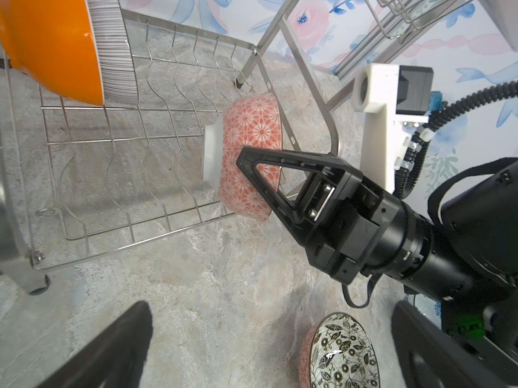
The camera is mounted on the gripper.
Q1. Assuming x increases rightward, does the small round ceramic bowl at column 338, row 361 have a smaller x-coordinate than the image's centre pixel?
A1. no

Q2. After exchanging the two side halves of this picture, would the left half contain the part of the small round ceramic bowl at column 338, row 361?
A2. yes

